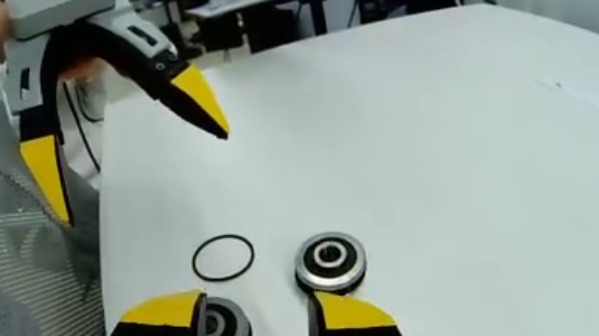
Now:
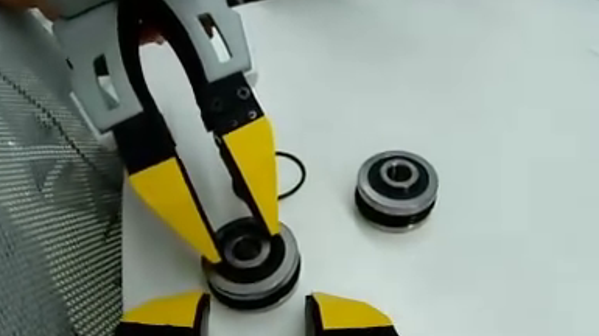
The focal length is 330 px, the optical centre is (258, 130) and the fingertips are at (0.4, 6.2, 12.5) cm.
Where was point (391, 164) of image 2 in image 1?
[323, 246]
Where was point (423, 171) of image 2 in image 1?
[352, 249]
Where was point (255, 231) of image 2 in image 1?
[213, 308]
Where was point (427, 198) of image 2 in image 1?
[357, 271]
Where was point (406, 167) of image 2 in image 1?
[336, 248]
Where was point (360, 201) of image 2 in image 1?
[298, 280]
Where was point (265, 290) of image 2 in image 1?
out of view
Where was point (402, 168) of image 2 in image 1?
[332, 249]
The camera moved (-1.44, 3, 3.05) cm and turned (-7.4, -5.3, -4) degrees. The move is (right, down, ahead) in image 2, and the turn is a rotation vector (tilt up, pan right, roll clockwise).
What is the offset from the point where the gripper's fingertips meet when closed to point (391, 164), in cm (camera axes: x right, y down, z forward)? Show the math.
Same point in image 1: (323, 246)
Lens distortion: too large to triangulate
Depth ~ 15.4 cm
Right of the camera ~ 6.6 cm
Down from the camera ~ 1.7 cm
From the fingertips = (right, down, depth) - fingertips = (6.6, 1.7, 15.4) - (0.4, 6.2, 12.5) = (6.2, -4.5, 2.9) cm
If I closed now, would that point be between the fingertips? no
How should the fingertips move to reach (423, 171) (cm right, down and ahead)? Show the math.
Same point in image 1: (352, 249)
Lens distortion: too large to triangulate
Depth ~ 14.8 cm
Right of the camera ~ 8.2 cm
Down from the camera ~ 2.1 cm
From the fingertips = (right, down, depth) - fingertips = (8.2, 2.1, 14.8) - (0.4, 6.2, 12.5) = (7.8, -4.1, 2.3) cm
If I closed now, would that point be between the fingertips? no
